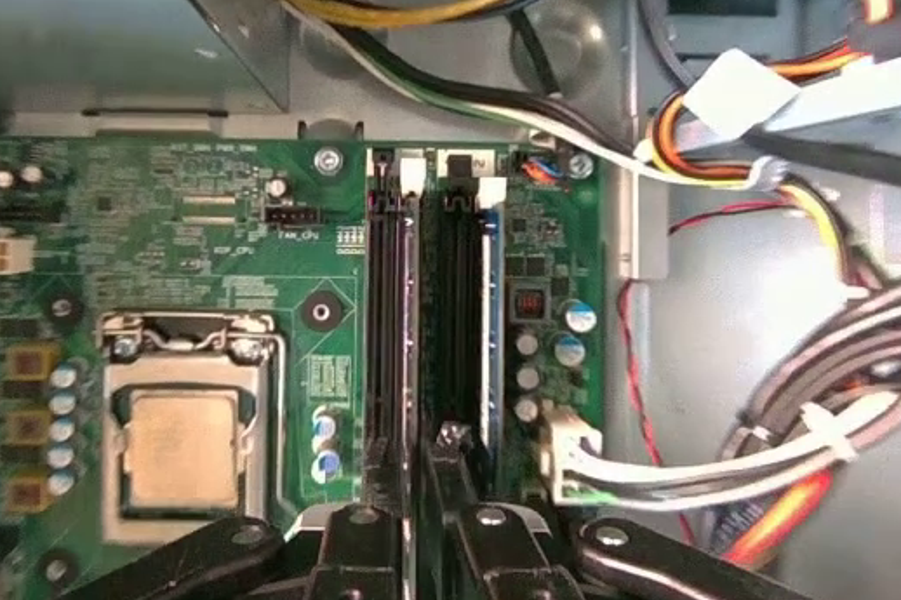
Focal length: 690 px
The true width of the square metal processor at (183, 430) is 3.2 cm.
The actual distance between the motherboard at (93, 346) and the square metal processor at (183, 430) is close to 3.6 cm.
The motherboard at (93, 346) appears at a camera distance of 19.8 cm.
